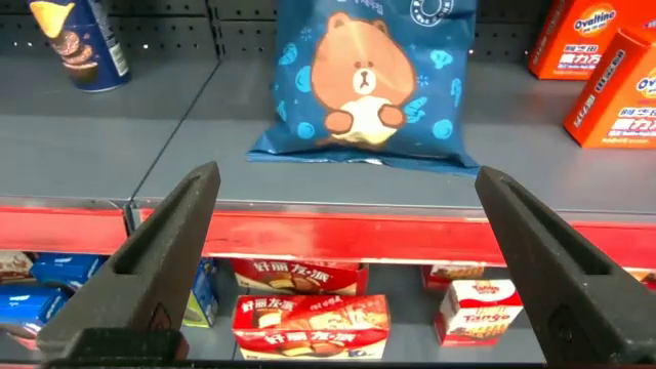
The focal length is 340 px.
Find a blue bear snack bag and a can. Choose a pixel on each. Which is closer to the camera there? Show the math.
Blue bear snack bag: at (372, 52), depth ≈ 23.2 cm
Can: at (72, 19), depth ≈ 33.2 cm
Comparison: 23.2 < 33.2
Answer: blue bear snack bag
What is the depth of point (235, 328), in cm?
46.1
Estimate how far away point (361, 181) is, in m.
0.267
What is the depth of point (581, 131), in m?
0.302
